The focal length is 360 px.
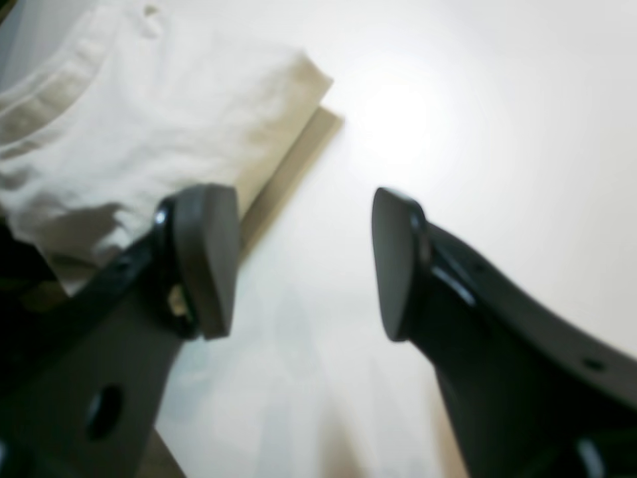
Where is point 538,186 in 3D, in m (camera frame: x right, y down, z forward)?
(0.107, -0.026, 0.181)

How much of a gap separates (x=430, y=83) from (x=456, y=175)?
2.42 inches

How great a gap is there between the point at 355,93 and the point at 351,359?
16.2 cm

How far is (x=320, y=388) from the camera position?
0.625ft

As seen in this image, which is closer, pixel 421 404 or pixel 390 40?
pixel 421 404

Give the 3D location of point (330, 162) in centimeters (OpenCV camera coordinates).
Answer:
(0.7, -4.7, 22.6)

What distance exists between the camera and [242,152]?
0.223 metres

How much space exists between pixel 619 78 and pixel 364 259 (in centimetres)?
15.3

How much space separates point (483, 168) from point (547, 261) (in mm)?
56

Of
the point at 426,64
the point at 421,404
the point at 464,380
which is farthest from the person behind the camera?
the point at 426,64

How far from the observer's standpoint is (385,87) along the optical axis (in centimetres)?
22.7

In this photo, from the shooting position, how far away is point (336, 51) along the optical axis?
249mm

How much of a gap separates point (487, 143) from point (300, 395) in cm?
16.6

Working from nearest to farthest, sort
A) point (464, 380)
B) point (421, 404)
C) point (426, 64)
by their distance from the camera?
1. point (464, 380)
2. point (421, 404)
3. point (426, 64)

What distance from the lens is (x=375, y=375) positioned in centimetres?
18.3

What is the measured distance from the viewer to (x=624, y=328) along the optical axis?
154 mm

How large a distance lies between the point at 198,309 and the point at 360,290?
12.3 cm

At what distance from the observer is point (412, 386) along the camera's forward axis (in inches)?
6.91

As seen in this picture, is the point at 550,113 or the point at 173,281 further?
the point at 550,113

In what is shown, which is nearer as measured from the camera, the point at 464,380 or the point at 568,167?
the point at 464,380

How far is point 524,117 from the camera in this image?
19.3 cm

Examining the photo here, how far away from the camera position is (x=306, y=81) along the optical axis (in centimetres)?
22.2

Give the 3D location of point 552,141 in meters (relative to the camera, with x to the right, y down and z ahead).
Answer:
(0.116, -0.048, 0.185)
